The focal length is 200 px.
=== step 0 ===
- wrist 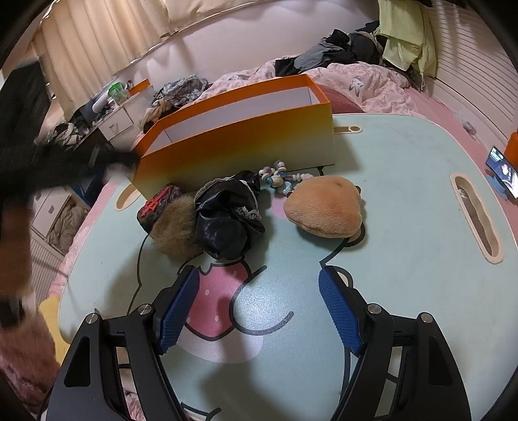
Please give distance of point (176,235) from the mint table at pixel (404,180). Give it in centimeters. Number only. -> 20.5
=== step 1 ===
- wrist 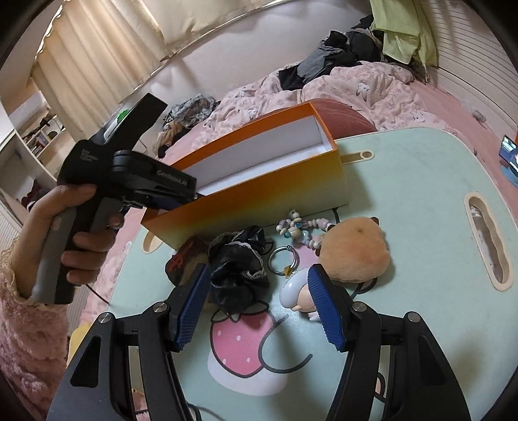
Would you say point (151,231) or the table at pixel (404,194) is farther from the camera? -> point (151,231)
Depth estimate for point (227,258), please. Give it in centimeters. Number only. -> 15.1
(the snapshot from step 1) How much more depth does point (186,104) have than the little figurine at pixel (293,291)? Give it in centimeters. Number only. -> 109.6
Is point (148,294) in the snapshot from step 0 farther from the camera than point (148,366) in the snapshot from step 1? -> Yes.
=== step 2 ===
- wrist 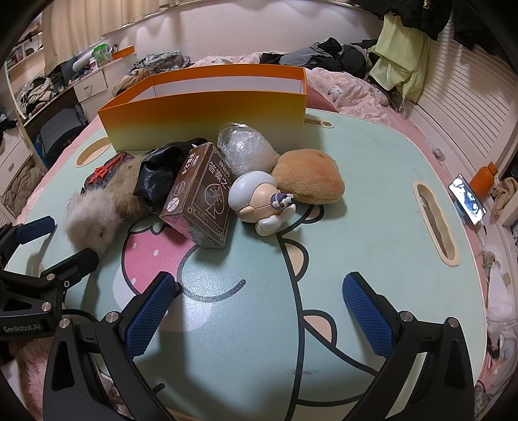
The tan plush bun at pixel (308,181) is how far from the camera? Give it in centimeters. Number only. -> 12.7
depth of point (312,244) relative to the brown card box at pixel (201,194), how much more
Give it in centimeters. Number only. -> 2.3
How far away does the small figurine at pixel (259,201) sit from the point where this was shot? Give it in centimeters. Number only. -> 11.4
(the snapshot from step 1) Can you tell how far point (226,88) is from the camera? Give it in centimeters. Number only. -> 123.4
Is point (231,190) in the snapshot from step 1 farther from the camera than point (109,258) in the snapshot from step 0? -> No.
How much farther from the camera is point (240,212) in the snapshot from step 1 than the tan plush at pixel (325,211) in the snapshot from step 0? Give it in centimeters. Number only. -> 7.1
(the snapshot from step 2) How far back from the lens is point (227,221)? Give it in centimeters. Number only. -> 12.8
